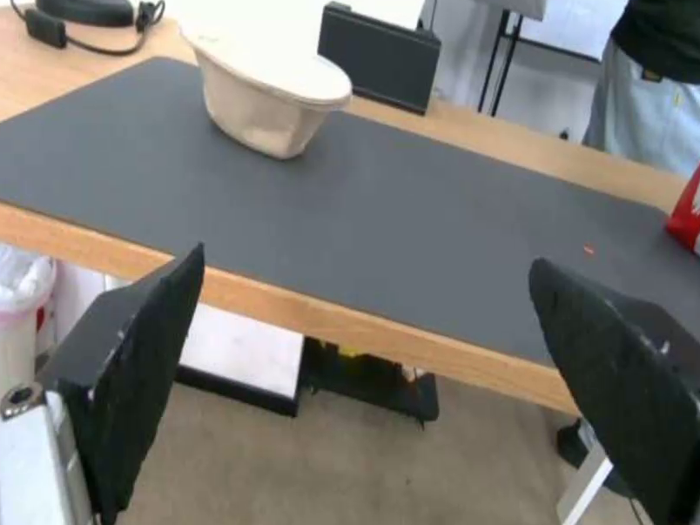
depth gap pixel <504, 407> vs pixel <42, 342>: 421 millimeters
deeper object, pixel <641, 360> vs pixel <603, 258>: Pixel <603, 258>
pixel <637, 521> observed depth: 1283 millimeters
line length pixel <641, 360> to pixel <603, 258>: 424 millimeters
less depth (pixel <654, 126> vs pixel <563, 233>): Pixel <563, 233>
